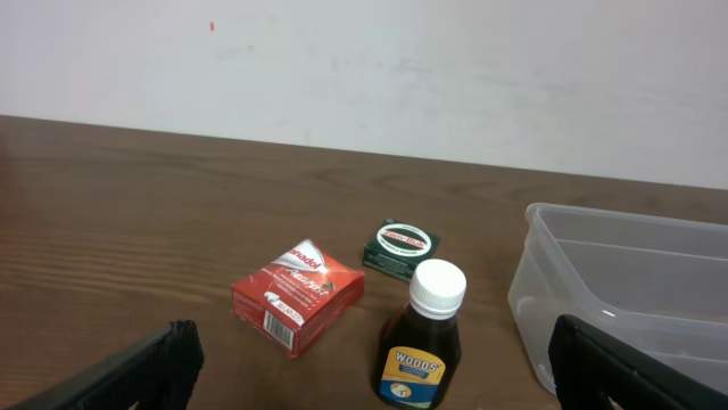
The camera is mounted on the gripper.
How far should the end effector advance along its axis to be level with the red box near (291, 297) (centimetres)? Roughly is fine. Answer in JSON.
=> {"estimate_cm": 15}
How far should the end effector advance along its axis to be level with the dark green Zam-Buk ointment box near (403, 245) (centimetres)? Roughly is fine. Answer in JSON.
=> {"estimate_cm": 24}
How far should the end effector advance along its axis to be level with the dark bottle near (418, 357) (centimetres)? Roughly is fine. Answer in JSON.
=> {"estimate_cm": 9}
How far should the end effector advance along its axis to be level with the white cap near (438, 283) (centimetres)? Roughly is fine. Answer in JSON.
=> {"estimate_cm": 9}
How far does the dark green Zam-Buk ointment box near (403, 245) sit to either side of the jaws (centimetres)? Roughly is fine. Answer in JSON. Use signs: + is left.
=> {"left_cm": -4}
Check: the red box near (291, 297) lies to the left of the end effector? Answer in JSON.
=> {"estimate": true}
